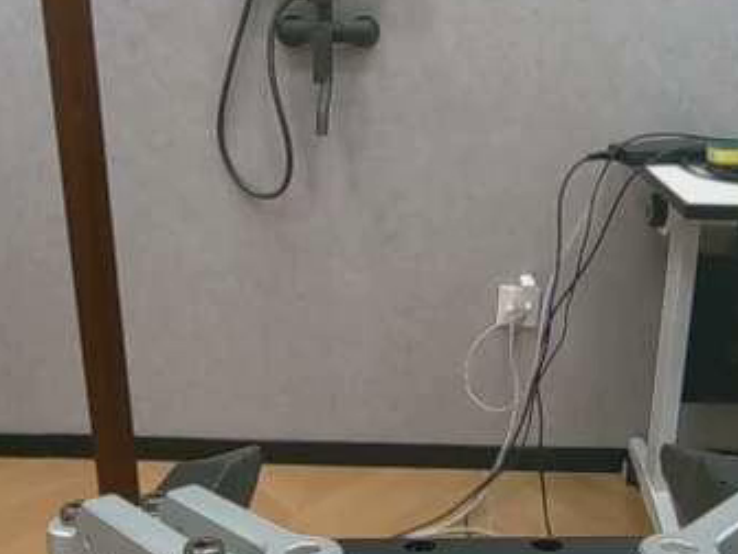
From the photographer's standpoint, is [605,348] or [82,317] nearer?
[82,317]

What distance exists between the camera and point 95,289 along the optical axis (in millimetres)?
1015

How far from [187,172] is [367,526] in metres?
0.794

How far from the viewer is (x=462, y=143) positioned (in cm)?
171.1

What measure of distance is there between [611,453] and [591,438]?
0.196ft

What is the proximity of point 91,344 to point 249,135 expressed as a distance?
790mm

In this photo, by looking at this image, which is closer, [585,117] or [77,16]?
[77,16]

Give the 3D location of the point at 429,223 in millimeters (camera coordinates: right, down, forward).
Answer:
(125, -110, 1766)

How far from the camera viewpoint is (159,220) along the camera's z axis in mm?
1805

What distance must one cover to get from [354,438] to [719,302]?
0.831 meters

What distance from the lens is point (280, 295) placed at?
1837mm

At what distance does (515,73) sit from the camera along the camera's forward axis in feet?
5.449

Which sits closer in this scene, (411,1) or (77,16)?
(77,16)

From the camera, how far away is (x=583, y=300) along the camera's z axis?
1.786 m

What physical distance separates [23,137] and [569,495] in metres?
1.350

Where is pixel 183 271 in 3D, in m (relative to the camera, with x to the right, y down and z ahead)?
(-0.385, -0.012, 1.836)

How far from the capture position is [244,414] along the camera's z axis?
1932 millimetres

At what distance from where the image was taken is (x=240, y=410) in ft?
6.326

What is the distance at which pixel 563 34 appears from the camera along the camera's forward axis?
163.2 cm

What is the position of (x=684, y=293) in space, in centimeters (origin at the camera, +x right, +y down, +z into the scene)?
(55.9, 2.9, 150.6)

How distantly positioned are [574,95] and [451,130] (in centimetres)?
24.9
